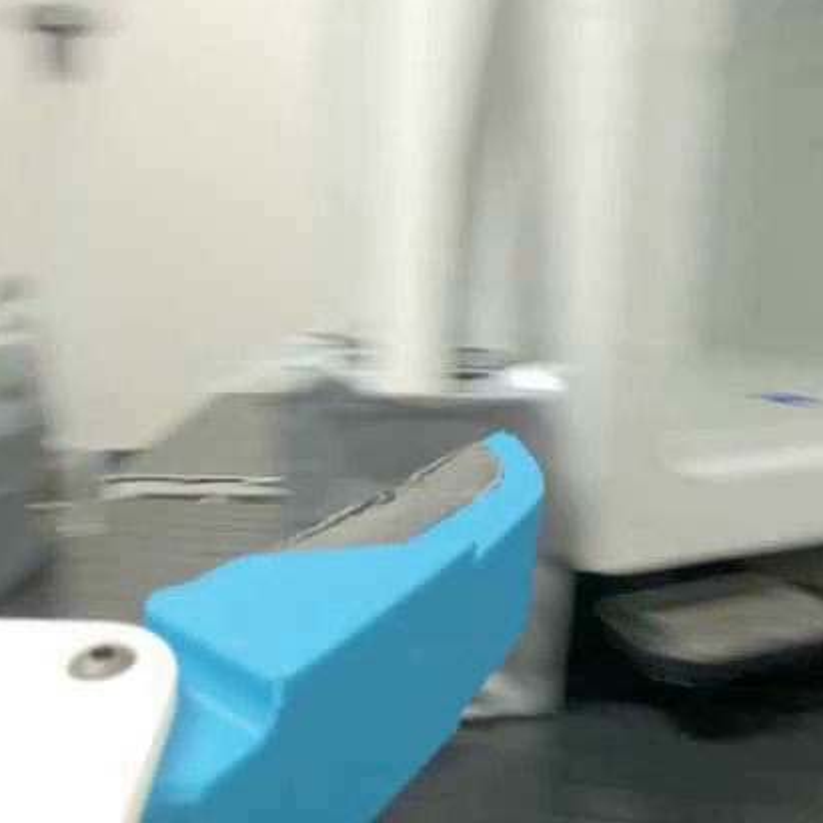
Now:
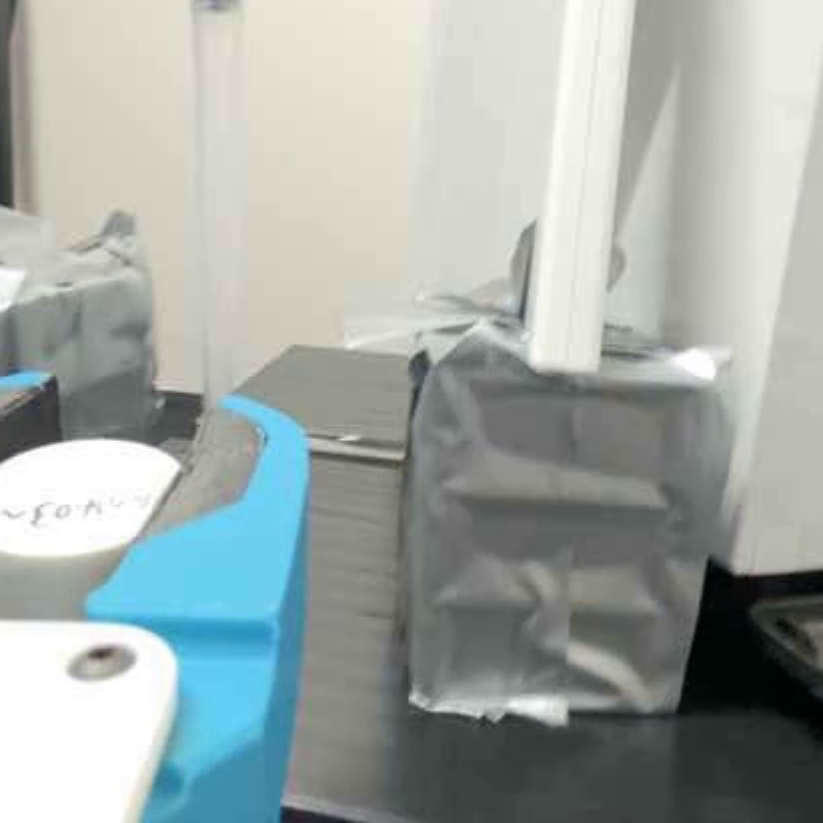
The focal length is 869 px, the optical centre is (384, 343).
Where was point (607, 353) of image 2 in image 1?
[452, 375]
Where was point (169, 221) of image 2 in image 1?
[89, 282]
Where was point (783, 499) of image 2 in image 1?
[634, 499]
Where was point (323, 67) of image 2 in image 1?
[230, 121]
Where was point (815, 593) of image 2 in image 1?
[679, 586]
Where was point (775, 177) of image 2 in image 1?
[593, 202]
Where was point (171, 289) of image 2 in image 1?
[96, 349]
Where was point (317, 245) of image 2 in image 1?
[239, 294]
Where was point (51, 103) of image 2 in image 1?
out of view
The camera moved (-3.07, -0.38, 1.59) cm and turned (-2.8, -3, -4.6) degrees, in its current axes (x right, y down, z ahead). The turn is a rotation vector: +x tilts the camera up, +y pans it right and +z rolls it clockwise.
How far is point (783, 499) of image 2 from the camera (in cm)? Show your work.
Same point in image 1: (634, 499)
Lens distortion: small
With the camera's turn undone = (634, 499) rotated by (2.8, 3, 4.6) degrees = (670, 479)
Parallax in x = 670 - 783 = -113 px
Pixels from centre = 670 - 384 = 286 px
Depth = (focal length * move right - pixels from centre * move ahead) / parallax = (869 * (-3.07) - 286 * 1.59) / (-113) = (-2667.83 - 454.74) / (-113) = -3122.57 / (-113) = 27.6 cm
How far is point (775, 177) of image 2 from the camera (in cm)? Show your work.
Same point in image 1: (593, 202)
Lens distortion: small
With the camera's turn undone = (593, 202) rotated by (2.8, 3, 4.6) degrees = (657, 175)
Parallax in x = 657 - 775 = -118 px
Pixels from centre = 657 - 384 = 273 px
Depth = (focal length * move right - pixels from centre * move ahead) / parallax = (869 * (-3.07) - 273 * 1.59) / (-118) = (-2667.83 - 434.07) / (-118) = -3101.9 / (-118) = 26.3 cm
